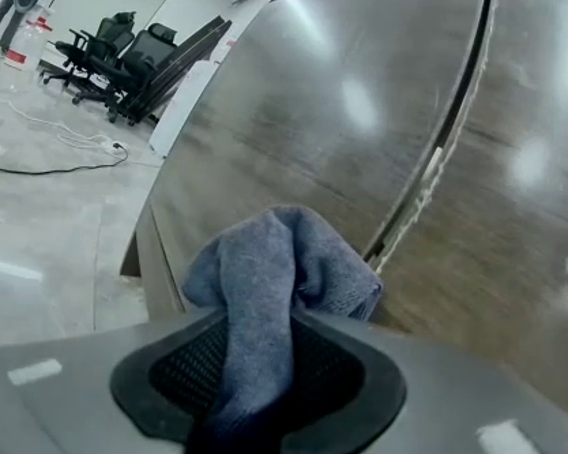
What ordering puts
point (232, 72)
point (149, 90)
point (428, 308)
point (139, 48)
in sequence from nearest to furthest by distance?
1. point (428, 308)
2. point (232, 72)
3. point (139, 48)
4. point (149, 90)

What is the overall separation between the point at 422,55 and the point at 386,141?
0.241 ft

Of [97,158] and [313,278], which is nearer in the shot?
[313,278]

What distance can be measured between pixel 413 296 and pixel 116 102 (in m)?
2.353

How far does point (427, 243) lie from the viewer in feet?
0.283

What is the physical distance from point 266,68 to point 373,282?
246 millimetres

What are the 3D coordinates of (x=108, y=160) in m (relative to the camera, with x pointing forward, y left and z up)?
(0.741, 0.834, 0.308)

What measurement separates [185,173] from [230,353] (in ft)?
0.804

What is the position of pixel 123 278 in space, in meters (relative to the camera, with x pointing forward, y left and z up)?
(0.379, 0.359, -0.125)

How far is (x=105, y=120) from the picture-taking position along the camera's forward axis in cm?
118.6

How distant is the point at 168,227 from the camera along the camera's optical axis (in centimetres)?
25.8

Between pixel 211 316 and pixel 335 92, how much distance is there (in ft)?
0.554

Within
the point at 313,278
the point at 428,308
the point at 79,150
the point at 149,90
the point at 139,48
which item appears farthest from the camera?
the point at 149,90

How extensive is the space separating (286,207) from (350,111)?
82 mm

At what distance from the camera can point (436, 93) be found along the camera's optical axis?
9.1 cm

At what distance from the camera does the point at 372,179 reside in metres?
0.109

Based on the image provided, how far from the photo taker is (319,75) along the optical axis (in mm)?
149

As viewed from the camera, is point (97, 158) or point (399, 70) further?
point (97, 158)

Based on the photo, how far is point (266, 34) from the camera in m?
0.227

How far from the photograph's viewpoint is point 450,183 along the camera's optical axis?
84 millimetres

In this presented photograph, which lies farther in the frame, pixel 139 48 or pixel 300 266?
pixel 139 48

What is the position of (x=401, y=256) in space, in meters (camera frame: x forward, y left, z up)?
(0.092, -0.056, -0.015)

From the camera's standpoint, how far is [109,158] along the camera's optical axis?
2.492 feet
